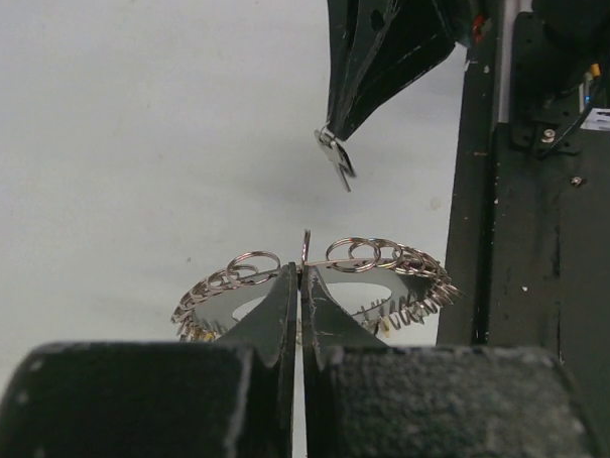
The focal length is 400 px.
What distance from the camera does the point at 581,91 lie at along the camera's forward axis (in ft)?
1.419

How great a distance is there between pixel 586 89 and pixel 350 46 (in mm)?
379

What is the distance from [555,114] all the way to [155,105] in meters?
0.460

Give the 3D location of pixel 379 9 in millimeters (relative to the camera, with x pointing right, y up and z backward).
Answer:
(34, 100, -178)

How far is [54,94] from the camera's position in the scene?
1.659 ft

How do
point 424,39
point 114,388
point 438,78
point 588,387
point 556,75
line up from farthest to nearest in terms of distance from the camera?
point 438,78 > point 556,75 > point 588,387 > point 424,39 > point 114,388

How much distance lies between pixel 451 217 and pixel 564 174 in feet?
0.409

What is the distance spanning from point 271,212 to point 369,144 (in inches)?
5.28

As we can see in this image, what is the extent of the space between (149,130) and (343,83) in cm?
33.3

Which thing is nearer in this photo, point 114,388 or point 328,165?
point 114,388

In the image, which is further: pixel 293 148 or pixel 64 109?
pixel 64 109

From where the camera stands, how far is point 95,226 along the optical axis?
0.430 metres

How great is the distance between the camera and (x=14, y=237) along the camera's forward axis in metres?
0.431

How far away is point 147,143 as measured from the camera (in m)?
0.466

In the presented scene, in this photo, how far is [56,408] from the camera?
0.032 meters

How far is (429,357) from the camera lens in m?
0.034

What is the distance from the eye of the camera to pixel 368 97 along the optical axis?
0.731 ft

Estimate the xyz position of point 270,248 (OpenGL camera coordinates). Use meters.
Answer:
(-0.035, -0.020, -0.404)

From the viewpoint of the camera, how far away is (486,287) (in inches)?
14.66

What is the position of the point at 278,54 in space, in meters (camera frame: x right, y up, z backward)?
(-0.034, 0.223, -0.503)

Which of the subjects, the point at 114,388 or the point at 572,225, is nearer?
the point at 114,388

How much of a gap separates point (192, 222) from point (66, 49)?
33.6cm

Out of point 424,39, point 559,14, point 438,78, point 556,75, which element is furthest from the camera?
point 438,78
